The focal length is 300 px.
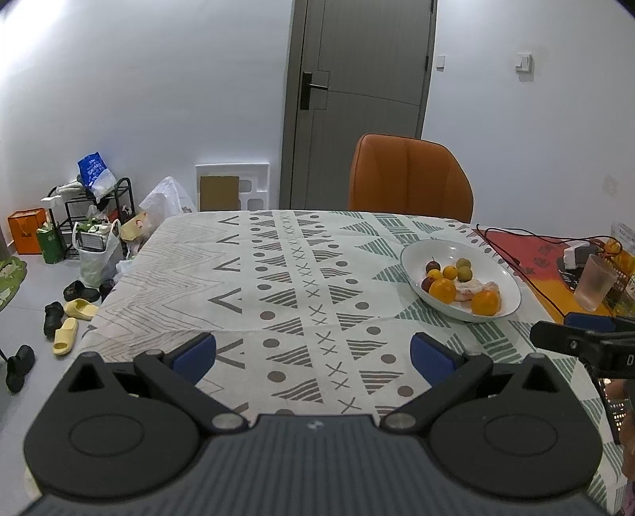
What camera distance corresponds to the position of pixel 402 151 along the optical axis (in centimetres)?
90.0

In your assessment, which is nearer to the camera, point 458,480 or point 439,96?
point 458,480

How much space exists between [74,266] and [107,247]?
1.775ft

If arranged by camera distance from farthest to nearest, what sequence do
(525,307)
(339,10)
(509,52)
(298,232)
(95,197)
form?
(95,197), (339,10), (509,52), (298,232), (525,307)

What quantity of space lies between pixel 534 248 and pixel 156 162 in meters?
1.94

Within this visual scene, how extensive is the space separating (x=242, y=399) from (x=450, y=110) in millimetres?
1732

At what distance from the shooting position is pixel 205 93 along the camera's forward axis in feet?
4.74

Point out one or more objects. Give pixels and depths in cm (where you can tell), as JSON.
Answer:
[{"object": "orange chair", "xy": [411, 178], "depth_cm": 92.9}, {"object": "white bowl", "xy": [508, 278], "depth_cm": 42.2}, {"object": "floor", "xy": [72, 278]}, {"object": "plastic cup", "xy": [596, 282]}]

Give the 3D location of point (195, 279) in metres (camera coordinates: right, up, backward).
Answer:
(-0.177, -0.030, -0.402)

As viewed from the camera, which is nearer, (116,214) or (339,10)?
(339,10)

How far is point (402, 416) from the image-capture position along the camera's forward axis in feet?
0.20

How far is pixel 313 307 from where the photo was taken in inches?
14.90

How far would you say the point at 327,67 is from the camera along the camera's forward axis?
4.845 feet

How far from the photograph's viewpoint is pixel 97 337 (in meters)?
0.27

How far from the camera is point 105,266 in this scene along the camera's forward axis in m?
1.40

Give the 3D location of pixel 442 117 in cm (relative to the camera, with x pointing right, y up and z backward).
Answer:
(74.1, 83.6, -150.4)

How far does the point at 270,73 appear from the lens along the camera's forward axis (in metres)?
1.45

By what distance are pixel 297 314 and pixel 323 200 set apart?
1603mm
